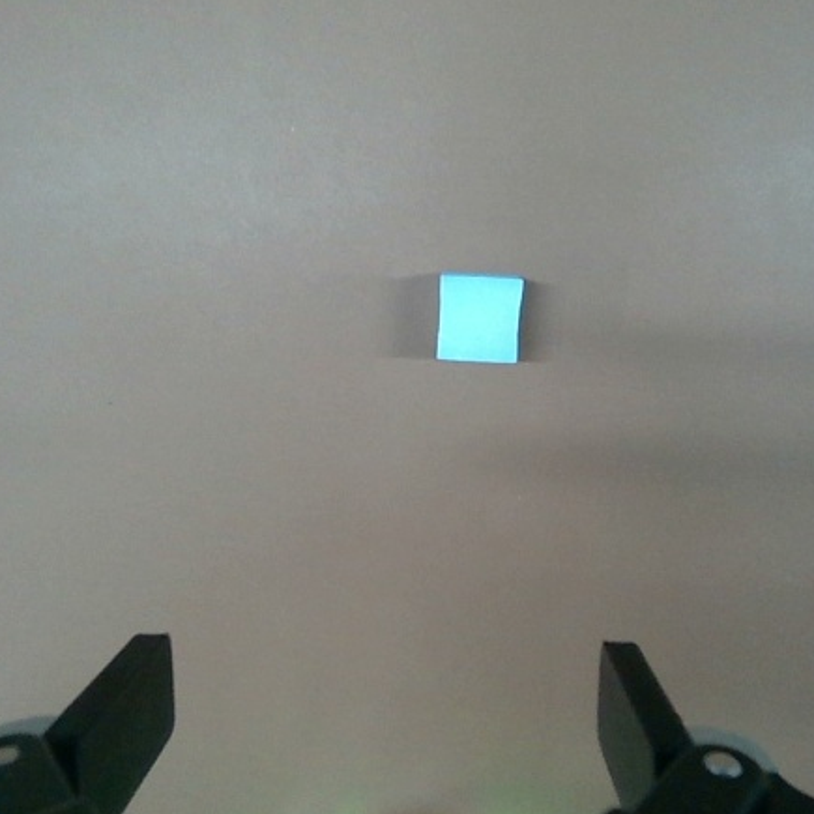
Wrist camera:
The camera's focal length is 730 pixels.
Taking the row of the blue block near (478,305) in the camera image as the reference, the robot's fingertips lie below it.
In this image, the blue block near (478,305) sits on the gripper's right.
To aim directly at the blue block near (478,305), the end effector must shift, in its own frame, up.
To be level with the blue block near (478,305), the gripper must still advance 37.3cm.
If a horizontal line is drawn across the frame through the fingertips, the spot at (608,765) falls below it.
